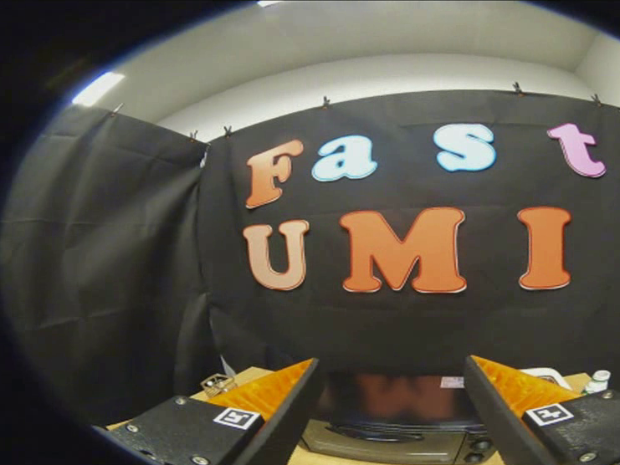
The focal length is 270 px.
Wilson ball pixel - Not in view.
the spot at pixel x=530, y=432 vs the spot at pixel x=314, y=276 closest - The spot at pixel x=530, y=432.
